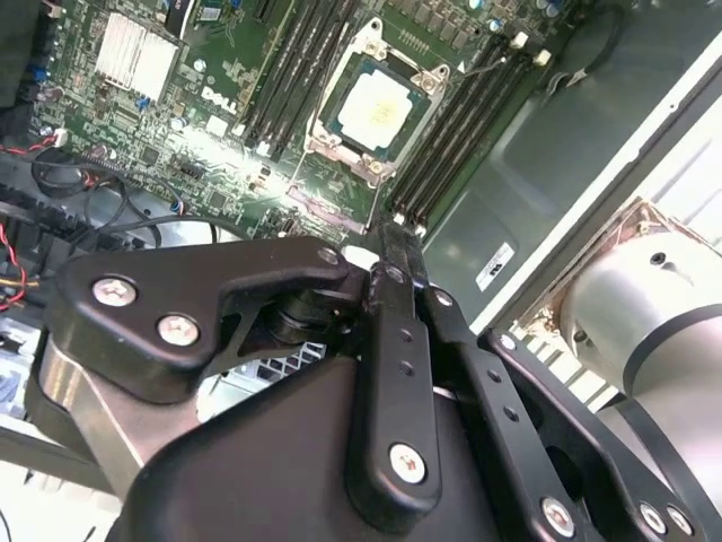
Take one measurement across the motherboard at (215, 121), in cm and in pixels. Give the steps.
True size: about 35.5 cm
Endpoints: (33, 121), (508, 121)
Size in pixels = 508 - 33 = 475 px
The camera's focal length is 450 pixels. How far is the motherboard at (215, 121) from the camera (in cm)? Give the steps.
Distance = focal length * true size / size in pixels = 450 * 35.5 / 475 = 33.6 cm
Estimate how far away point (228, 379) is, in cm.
34.5
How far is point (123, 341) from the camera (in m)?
0.063
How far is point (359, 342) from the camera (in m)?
0.096
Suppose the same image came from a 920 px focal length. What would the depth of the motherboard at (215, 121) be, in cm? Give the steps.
Distance = focal length * true size / size in pixels = 920 * 35.5 / 475 = 68.8 cm
